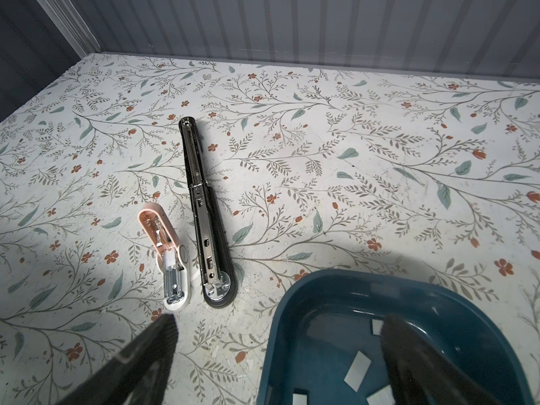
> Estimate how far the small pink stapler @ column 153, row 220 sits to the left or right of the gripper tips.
13.4 centimeters left
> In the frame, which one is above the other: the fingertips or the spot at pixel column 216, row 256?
The spot at pixel column 216, row 256
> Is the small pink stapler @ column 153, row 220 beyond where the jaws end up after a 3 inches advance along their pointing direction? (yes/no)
Yes
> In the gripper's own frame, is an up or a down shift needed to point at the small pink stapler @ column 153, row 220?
Down
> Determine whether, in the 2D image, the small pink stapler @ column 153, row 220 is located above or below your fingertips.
Above
